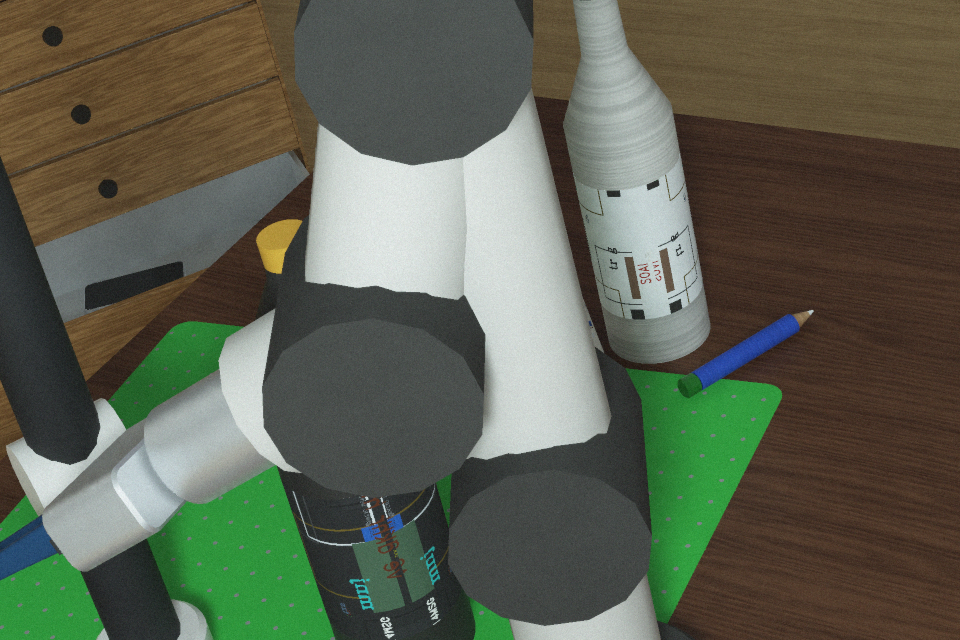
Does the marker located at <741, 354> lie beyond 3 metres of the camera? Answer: nope
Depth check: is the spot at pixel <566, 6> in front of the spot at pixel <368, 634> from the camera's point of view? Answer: nope
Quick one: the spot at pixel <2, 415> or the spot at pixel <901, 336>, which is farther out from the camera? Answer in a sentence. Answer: Looking at the spot at pixel <901, 336> and the spot at pixel <2, 415>, the one further back is the spot at pixel <2, 415>.
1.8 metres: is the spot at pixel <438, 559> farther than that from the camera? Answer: nope
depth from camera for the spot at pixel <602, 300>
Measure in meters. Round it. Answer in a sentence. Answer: From the look of it, the spot at pixel <602, 300> is 1.5 metres from the camera.
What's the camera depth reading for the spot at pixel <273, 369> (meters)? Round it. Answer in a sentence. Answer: The distance between the lens and the spot at pixel <273, 369> is 1.0 metres.
